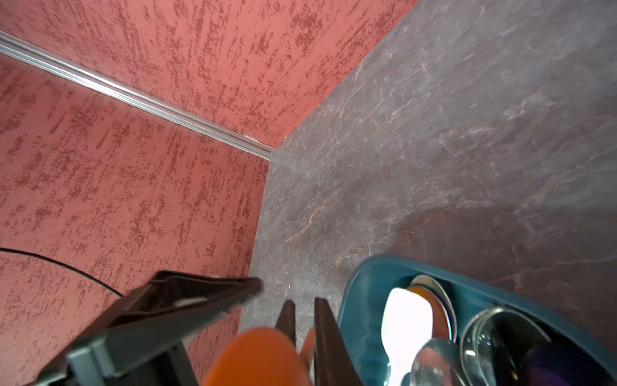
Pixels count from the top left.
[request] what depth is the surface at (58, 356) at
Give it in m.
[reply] Looks like 0.105 m.
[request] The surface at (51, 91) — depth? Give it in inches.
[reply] About 21.3 in from the camera.
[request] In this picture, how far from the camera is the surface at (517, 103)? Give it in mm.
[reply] About 182 mm.
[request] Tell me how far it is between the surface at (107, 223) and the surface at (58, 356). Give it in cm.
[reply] Around 56.9 cm, point to point.
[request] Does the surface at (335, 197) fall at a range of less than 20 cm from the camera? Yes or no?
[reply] no
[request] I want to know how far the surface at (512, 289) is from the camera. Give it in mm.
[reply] It's roughly 154 mm from the lens.
